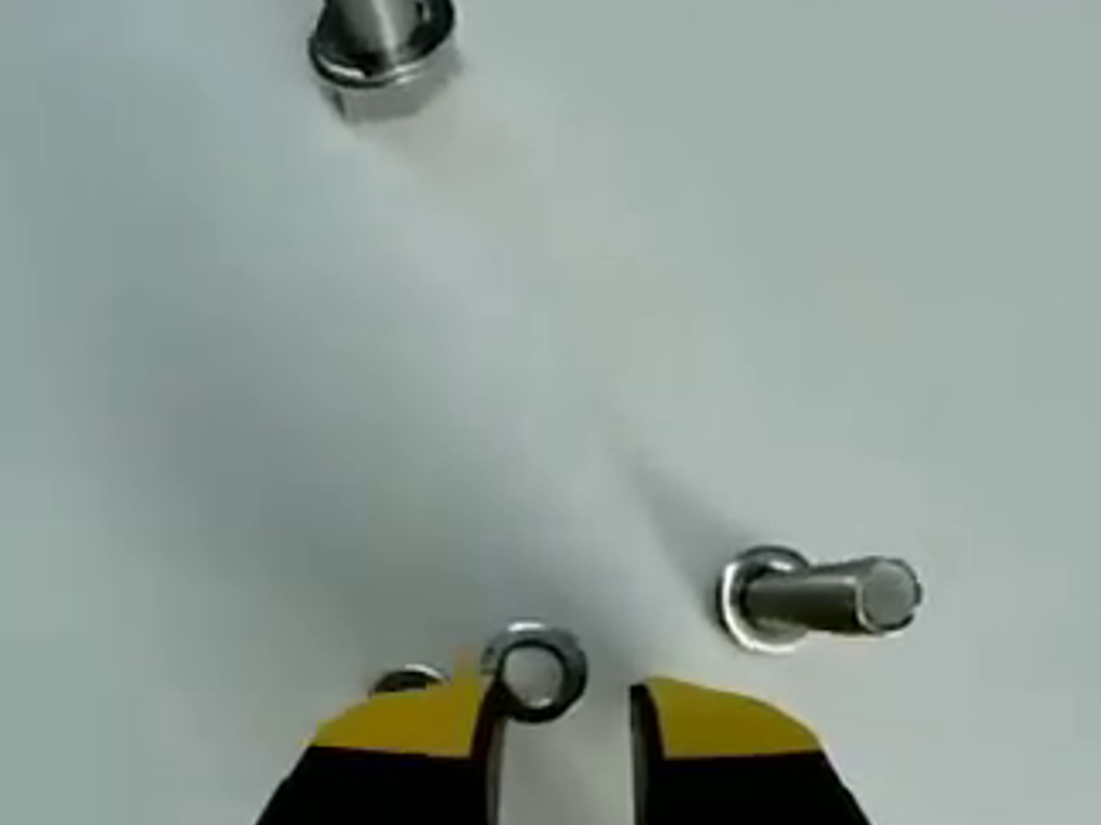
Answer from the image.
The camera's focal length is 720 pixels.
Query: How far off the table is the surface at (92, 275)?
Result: Its height is 0.0cm.
